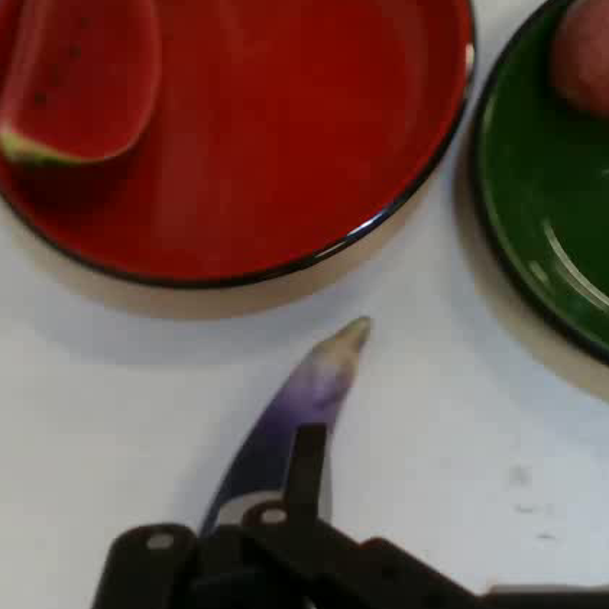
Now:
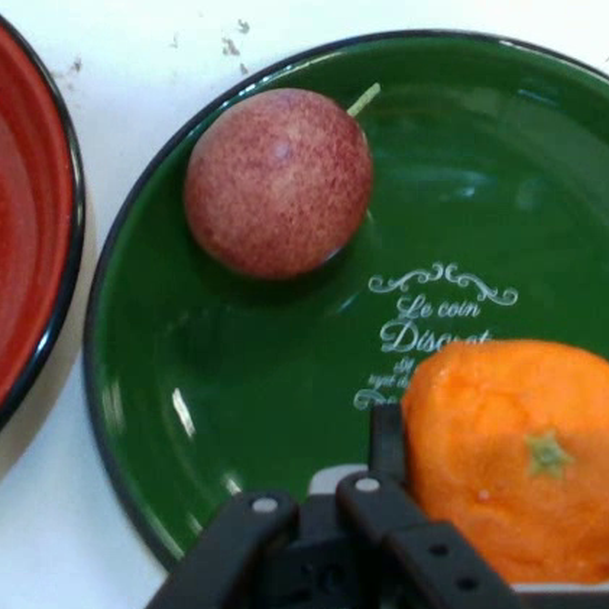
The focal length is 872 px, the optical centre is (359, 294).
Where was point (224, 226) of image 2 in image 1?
[594, 64]
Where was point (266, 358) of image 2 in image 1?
[589, 178]
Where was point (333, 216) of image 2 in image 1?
out of view
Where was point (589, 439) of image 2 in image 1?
out of view
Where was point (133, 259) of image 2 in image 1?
[507, 90]
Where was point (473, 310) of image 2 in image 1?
out of view
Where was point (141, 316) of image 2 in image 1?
[506, 133]
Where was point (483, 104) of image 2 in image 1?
out of view
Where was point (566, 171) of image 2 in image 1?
out of view
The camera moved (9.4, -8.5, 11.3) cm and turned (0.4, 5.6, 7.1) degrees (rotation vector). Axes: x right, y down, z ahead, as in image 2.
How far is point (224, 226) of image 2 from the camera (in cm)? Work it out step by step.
Match in image 1: (594, 64)
Lens distortion: small
Without the rotation = (594, 64) rotated by (-0.4, -5.6, -7.1) degrees = (476, 53)
Disparity in x = 476 - 224 = 252 px
Pixels from centre = 476 - 359 = 117 px
Depth = (focal length * move right - pixels from centre * move ahead) / disparity = (872 * 9.4 - 117 * 11.3) / 252 = (8196.8 - 1322.1) / 252 = 6874.7 / 252 = 27.3 cm
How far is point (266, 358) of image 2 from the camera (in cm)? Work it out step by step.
Match in image 1: (589, 178)
Lens distortion: small
Without the rotation = (589, 178) rotated by (-0.4, -5.6, -7.1) degrees = (485, 165)
Disparity in x = 485 - 266 = 219 px
Pixels from centre = 485 - 359 = 126 px
Depth = (focal length * move right - pixels from centre * move ahead) / disparity = (872 * 9.4 - 126 * 11.3) / 219 = (8196.8 - 1423.8) / 219 = 6773 / 219 = 30.9 cm
